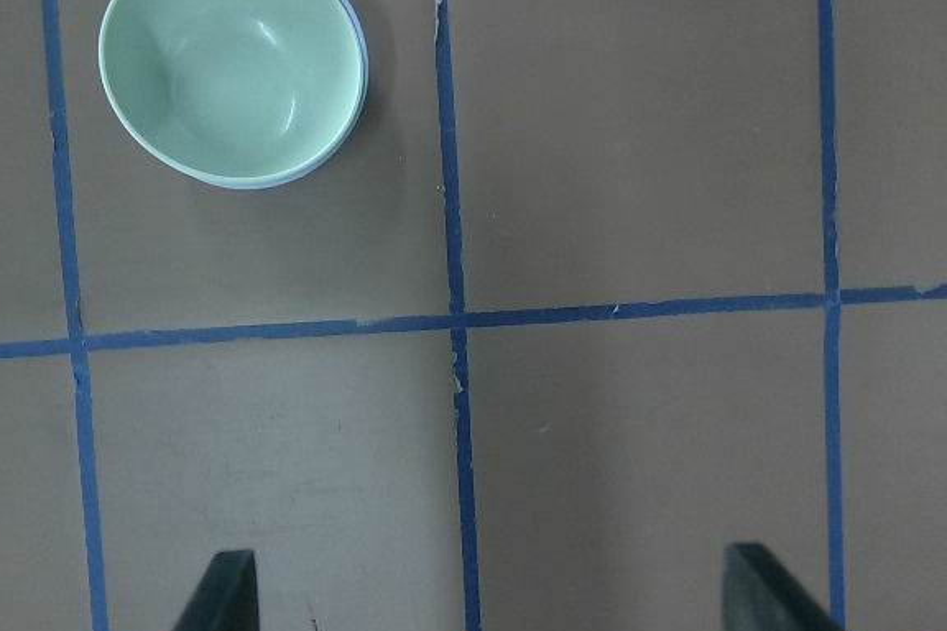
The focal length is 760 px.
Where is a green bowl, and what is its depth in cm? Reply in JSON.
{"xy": [235, 64], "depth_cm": 46.8}
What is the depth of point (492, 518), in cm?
49.6
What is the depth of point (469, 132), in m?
0.482
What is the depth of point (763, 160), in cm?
48.5
